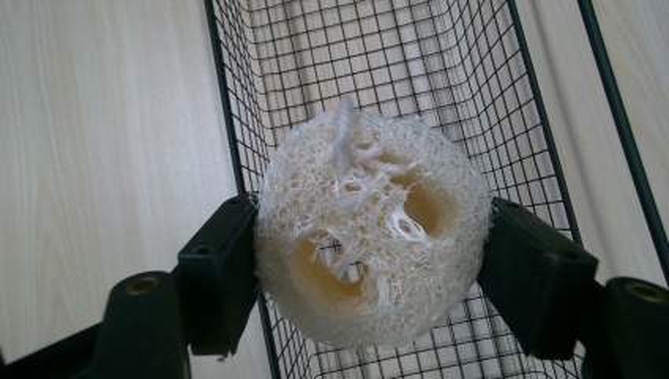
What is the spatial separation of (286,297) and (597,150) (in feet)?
0.809

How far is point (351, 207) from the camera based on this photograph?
0.229 feet

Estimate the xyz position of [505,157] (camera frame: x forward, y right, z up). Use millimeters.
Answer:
(232, 116, 22)

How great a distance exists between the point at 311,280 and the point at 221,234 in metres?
0.022

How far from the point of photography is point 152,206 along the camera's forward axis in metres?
0.245

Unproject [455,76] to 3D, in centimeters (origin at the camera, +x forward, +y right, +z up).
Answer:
(24.1, 8.5, 7.9)

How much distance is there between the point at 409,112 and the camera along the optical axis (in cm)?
24.0

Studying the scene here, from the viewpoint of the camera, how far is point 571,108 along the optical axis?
9.17 inches

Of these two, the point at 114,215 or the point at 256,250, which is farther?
the point at 114,215

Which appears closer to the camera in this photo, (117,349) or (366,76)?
(117,349)

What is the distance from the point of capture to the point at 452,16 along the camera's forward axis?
0.803 ft

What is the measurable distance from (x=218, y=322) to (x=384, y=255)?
0.036 metres

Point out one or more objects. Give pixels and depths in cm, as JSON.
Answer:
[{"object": "loofah sponge", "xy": [371, 237], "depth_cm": 7.1}]

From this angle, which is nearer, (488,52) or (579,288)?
(579,288)

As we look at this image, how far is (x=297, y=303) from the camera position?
7.7cm

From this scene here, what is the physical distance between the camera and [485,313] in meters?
0.224

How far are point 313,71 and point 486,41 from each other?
12.3 cm

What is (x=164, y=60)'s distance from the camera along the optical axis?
255mm
